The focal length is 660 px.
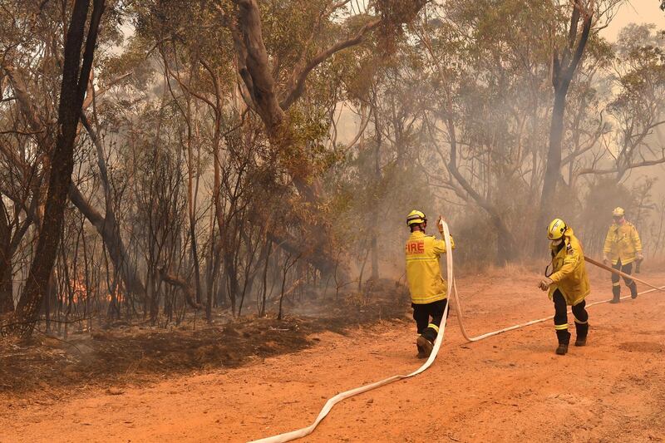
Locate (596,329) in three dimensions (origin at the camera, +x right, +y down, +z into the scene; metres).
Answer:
(3.90, 1.60, 9.71)

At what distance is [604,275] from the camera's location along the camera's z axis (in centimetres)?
1828

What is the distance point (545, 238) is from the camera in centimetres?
2155

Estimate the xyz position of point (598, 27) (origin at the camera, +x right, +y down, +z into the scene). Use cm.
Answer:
(953, -696, 2353)

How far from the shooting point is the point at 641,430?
4.93m

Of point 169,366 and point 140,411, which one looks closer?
point 140,411

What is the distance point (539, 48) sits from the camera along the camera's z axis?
77.5 ft

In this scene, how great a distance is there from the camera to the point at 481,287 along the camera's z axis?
1706 cm

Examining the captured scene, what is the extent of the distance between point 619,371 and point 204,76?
38.2 feet

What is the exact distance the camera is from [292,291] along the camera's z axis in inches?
561

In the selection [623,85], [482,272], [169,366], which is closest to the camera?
[169,366]

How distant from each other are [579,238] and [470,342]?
65.5ft

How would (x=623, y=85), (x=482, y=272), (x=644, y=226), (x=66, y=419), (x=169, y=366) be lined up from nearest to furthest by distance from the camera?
(x=66, y=419) < (x=169, y=366) < (x=482, y=272) < (x=623, y=85) < (x=644, y=226)

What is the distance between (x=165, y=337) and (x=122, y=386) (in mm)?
2299

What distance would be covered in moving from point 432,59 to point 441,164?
26398mm

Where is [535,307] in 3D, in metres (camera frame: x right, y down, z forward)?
(4.05, 1.72, 13.10)

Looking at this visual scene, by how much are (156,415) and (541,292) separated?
12.1m

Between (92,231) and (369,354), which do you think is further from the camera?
(92,231)

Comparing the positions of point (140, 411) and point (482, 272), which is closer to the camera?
point (140, 411)

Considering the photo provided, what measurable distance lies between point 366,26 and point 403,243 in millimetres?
8496

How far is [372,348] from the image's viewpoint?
923cm

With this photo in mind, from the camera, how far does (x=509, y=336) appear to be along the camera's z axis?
940 centimetres

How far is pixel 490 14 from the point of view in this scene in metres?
22.2
